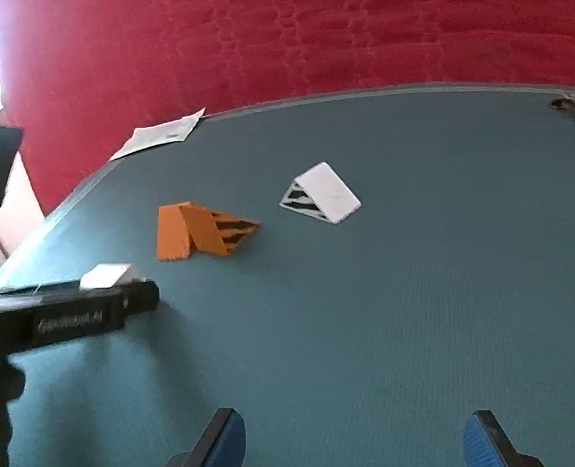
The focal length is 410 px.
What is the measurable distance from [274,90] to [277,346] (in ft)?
1.631

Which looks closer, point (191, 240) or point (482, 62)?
point (191, 240)

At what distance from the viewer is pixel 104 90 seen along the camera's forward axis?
70.0 centimetres

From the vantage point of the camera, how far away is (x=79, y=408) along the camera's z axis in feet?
0.647

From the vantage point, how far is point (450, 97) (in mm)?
457

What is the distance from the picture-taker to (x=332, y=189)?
0.289 m

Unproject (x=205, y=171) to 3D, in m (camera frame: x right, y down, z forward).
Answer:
(-0.087, -0.067, 0.428)

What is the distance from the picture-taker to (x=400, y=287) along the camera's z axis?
0.209 meters

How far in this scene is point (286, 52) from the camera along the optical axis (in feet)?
1.884

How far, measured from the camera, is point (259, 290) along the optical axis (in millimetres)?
239

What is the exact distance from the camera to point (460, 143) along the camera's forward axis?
0.340 metres

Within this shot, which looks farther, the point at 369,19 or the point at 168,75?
the point at 168,75

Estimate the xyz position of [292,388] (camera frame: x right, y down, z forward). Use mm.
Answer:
(1, 68, 173)

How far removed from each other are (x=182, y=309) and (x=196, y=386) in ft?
0.210

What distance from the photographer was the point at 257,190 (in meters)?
0.353

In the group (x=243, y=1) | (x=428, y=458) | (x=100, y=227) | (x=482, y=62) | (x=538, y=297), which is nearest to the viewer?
(x=428, y=458)

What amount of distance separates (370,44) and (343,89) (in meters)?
0.080

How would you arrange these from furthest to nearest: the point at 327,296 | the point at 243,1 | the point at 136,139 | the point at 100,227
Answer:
the point at 136,139 > the point at 243,1 > the point at 100,227 > the point at 327,296

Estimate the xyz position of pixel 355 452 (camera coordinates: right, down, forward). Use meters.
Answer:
(0.024, 0.083, 0.139)

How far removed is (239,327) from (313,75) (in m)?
0.467

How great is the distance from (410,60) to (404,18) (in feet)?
0.206

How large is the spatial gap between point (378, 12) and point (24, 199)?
1.532 metres

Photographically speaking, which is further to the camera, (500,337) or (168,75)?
(168,75)
